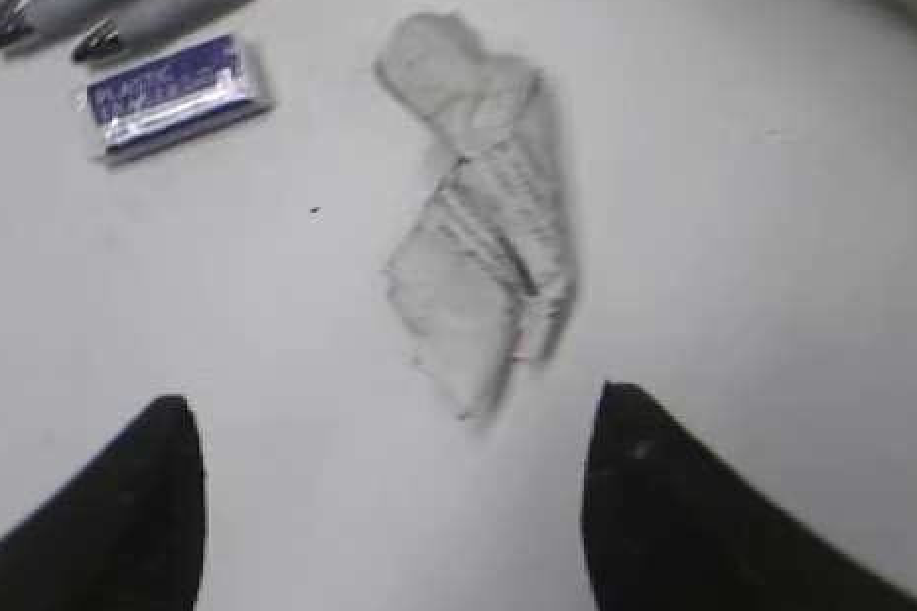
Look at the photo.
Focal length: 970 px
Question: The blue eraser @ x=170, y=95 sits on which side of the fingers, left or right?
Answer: Left.

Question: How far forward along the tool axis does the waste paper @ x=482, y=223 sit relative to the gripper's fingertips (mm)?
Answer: 120 millimeters.

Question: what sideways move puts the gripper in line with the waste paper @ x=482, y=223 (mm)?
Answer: Right: 23 millimeters.

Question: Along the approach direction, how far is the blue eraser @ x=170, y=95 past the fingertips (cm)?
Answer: 14.9 centimeters.

